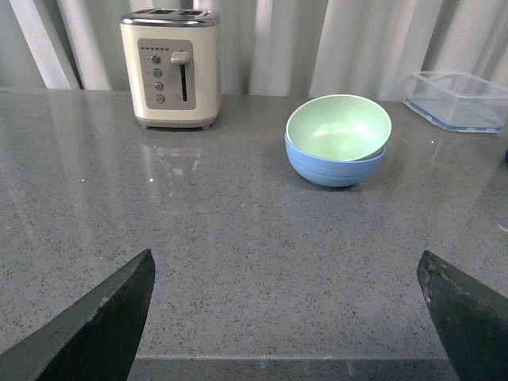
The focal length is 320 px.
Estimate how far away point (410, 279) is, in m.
0.30
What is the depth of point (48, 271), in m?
0.28
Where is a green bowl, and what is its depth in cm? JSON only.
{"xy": [334, 127], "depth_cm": 46.0}
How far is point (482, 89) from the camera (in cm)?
74.4
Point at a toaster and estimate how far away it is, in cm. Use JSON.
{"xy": [170, 44], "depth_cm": 47.8}
